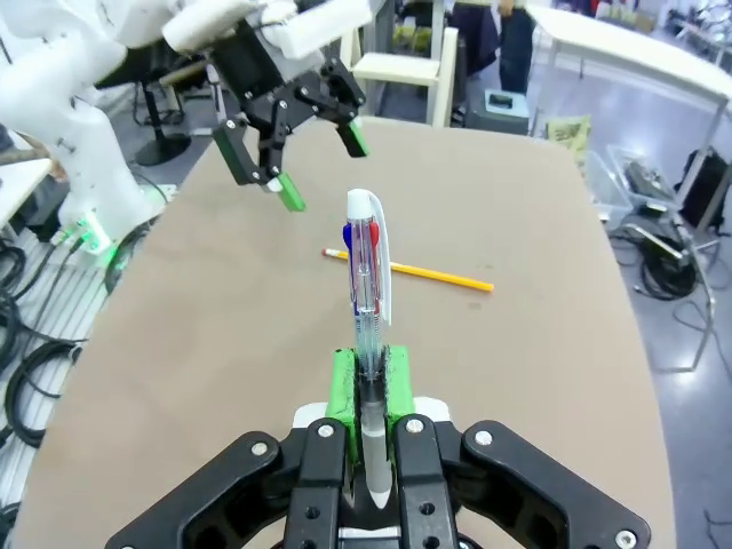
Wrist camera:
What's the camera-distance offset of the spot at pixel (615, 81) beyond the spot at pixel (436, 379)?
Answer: The spot at pixel (615, 81) is 2776mm farther back.
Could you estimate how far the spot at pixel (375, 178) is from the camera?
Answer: Estimated at 543mm.
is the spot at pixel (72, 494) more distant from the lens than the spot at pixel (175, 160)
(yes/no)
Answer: No.
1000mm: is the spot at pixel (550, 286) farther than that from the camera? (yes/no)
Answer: No.
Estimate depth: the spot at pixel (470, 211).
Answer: Looks like 498mm.
